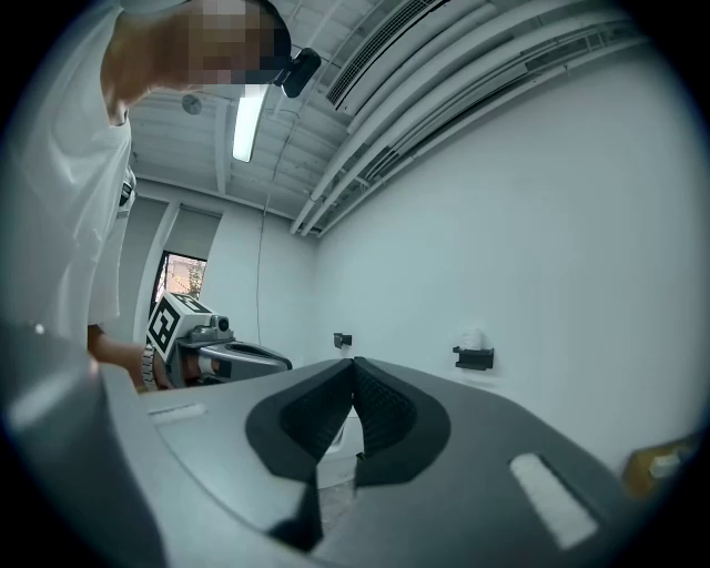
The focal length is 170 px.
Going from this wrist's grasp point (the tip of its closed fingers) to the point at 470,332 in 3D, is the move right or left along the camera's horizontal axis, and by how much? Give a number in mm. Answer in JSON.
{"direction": "right", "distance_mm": 525}

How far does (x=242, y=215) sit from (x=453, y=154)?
2.69 m

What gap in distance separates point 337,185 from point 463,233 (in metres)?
1.29

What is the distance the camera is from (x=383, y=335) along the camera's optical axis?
3.954ft

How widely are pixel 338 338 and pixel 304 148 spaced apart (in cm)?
199.2

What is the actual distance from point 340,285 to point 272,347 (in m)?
1.30

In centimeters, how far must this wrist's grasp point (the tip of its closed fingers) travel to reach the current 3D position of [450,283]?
93.0

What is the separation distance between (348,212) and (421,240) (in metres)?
1.26

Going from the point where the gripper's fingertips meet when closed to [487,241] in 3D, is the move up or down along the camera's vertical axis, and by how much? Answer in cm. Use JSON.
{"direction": "up", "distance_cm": 25.6}

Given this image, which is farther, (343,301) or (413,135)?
(343,301)

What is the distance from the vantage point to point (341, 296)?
1.82 m

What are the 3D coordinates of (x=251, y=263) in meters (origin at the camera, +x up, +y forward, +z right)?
(0.241, 2.132, -1.478)

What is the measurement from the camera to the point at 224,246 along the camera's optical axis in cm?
194.1

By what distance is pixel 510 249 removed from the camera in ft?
2.04

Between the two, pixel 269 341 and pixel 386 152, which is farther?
pixel 269 341

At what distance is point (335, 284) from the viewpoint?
1.98m

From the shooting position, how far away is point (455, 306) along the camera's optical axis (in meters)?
0.82

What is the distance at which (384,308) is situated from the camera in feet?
4.11

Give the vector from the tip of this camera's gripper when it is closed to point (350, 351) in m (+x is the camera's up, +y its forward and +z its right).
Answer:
(-0.610, 1.396, -0.052)

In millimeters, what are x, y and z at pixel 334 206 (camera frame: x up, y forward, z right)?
(1115, 2401, -329)

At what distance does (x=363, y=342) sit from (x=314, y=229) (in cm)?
199.9

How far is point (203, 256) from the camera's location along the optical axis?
6.290 ft

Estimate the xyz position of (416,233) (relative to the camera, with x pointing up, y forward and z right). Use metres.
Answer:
(0.334, 1.128, 0.428)

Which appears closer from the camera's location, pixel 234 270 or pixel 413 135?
pixel 413 135

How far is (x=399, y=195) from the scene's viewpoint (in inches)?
52.74

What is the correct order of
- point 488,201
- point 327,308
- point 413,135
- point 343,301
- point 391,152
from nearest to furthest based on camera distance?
point 488,201
point 413,135
point 391,152
point 343,301
point 327,308

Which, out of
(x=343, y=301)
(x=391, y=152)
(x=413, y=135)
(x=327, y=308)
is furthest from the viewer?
(x=327, y=308)
